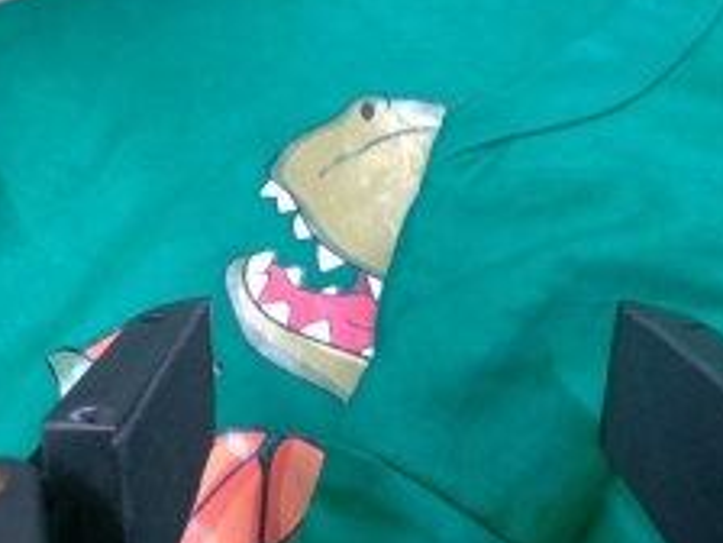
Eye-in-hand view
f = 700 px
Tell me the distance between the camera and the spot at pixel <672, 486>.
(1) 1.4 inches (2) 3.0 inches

2

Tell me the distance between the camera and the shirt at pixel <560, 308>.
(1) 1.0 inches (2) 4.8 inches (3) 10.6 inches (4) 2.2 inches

2

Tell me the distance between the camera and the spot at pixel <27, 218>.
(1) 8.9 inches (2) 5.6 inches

2

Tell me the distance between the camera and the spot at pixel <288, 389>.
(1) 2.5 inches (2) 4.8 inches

2

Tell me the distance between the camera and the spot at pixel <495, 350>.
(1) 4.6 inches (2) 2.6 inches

1

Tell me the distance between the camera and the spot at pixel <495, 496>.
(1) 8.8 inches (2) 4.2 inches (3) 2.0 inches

2

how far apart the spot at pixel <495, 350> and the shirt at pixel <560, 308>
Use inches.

0.6 inches

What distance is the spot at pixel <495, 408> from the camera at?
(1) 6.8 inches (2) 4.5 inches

2

